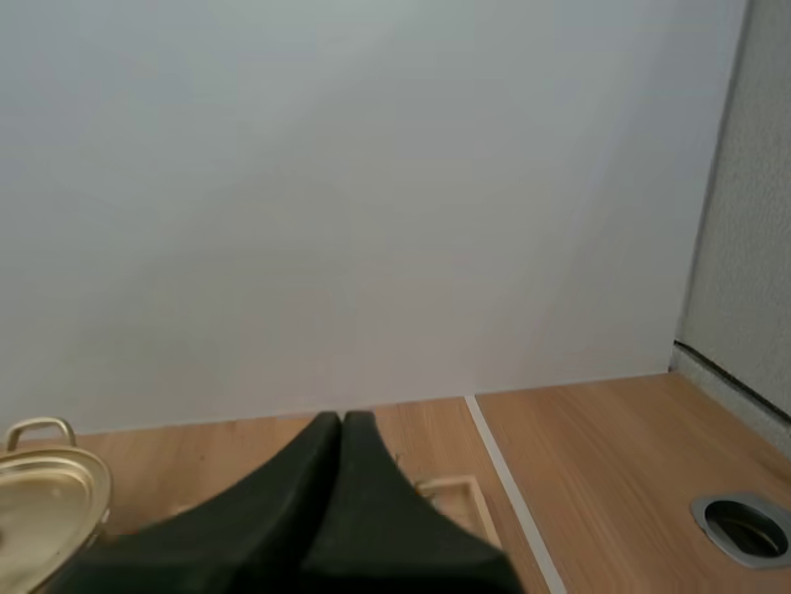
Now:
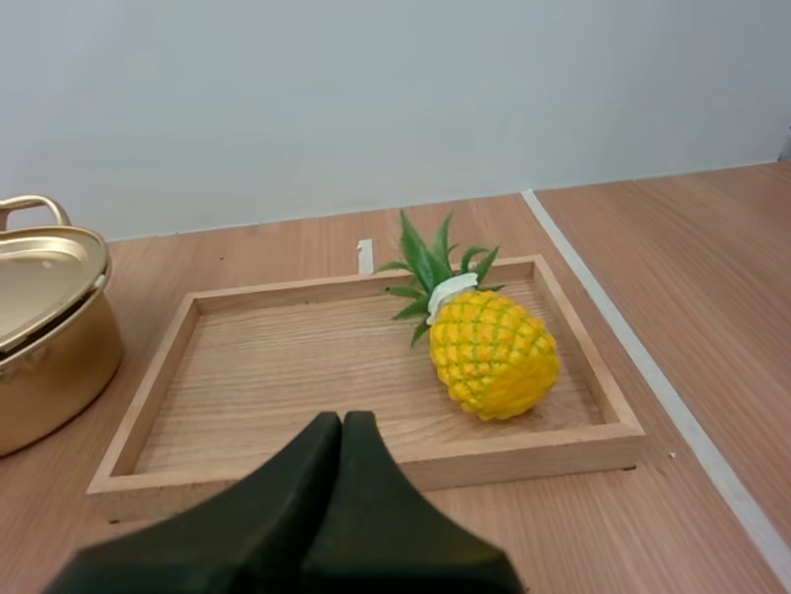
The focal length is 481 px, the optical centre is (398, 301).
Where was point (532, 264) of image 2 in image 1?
[466, 485]
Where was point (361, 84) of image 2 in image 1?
[332, 317]
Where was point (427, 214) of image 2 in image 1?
[384, 417]
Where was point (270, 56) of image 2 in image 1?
[260, 296]
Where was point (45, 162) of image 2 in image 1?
[54, 369]
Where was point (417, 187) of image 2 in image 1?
[376, 392]
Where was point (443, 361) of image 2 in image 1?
out of view
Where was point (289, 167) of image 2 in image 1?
[268, 376]
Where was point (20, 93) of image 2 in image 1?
[47, 318]
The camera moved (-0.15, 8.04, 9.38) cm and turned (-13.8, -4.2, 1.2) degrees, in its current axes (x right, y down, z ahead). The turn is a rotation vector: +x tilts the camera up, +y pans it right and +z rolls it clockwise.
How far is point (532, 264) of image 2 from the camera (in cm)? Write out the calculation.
Same point in image 1: (466, 485)
Lens distortion: small
Without the rotation = (466, 485) rotated by (13.8, 4.2, -1.2) degrees = (500, 361)
Disparity in y = 361 − 264 = 97 px
Pixels from centre = 361 − 301 = 60 px
Depth = (focal length × move down − pixels from centre × move ahead) / disparity = (481 × 8.04 − 60 × 9.38) / 97 = (3867.24 − 562.8) / 97 = 3304.44 / 97 = 34.1 cm
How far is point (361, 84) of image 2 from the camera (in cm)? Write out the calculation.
Same point in image 1: (332, 317)
Lens distortion: small
Without the rotation = (332, 317) rotated by (13.8, 4.2, -1.2) degrees = (366, 201)
Disparity in y = 201 − 84 = 117 px
Pixels from centre = 201 − 301 = -100 px
Depth = (focal length × move down − pixels from centre × move ahead) / disparity = (481 × 8.04 − (-100) × 9.38) / 117 = (3867.24 − (-938)) / 117 = 4805.24 / 117 = 41.1 cm
